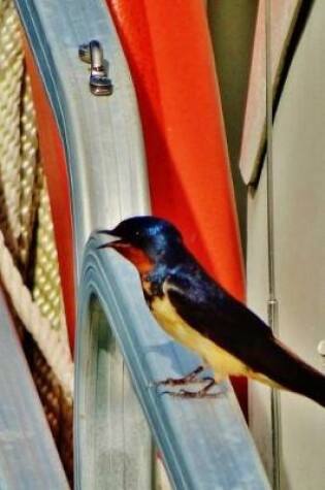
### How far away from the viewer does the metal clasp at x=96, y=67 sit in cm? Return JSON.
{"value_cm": 93.3}

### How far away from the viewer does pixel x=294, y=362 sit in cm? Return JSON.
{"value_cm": 81.3}

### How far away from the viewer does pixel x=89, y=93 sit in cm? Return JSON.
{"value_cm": 93.2}

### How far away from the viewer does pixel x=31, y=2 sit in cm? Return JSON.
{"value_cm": 96.4}

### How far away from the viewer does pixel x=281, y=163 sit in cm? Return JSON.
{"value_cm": 92.3}

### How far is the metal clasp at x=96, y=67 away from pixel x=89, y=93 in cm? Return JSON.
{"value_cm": 1.1}

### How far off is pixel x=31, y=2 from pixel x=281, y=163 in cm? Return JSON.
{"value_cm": 12.6}

